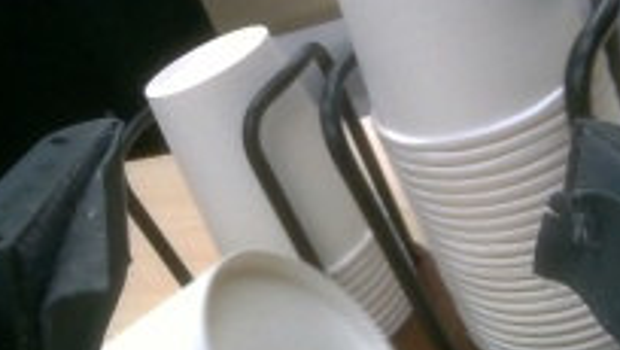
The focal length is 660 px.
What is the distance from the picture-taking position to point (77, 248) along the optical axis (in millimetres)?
77

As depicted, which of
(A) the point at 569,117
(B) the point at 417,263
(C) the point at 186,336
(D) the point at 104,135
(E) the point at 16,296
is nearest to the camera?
(E) the point at 16,296

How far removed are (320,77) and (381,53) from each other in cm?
8.2

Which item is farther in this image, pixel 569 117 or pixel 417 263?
pixel 417 263

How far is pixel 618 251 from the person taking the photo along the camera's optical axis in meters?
0.086

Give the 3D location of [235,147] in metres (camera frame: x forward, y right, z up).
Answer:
(0.241, -0.027, 0.010)

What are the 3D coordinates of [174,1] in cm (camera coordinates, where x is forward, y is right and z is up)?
(148.4, -31.3, 40.1)

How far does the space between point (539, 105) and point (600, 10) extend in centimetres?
2.9

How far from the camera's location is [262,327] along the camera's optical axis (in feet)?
0.429

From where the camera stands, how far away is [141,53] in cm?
152.7

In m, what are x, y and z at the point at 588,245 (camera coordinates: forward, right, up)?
(0.092, 0.038, -0.009)

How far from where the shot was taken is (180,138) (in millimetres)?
248

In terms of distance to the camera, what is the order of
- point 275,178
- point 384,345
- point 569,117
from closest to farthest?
point 384,345 < point 569,117 < point 275,178

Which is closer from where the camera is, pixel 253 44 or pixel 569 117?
pixel 569 117

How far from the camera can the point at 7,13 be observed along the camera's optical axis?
4.700 ft

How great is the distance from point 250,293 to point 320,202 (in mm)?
126

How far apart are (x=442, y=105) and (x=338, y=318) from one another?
0.241ft

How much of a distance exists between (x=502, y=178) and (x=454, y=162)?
14mm

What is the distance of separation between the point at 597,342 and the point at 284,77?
0.445ft

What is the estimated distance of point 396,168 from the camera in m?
0.220

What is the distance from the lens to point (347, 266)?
0.865 feet

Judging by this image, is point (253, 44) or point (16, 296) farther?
point (253, 44)

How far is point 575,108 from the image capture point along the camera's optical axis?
170 millimetres
